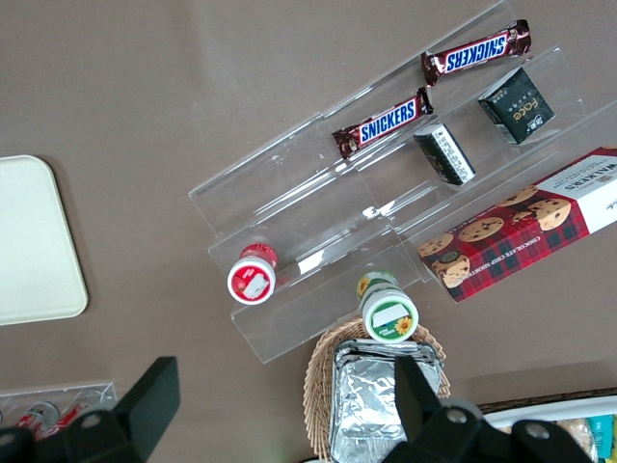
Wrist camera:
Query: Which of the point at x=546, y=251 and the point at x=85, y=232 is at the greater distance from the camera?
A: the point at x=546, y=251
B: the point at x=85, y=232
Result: B
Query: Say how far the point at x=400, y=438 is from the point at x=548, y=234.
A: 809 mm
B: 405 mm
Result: B
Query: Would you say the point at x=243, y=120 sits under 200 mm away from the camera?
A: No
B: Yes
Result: A
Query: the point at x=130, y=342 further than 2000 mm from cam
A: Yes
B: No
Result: B
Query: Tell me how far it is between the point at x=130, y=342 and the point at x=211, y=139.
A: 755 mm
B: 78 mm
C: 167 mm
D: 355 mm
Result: D
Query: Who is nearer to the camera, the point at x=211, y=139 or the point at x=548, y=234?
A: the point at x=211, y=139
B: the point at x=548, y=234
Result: B
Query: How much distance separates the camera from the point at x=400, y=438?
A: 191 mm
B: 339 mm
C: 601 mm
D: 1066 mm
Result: C
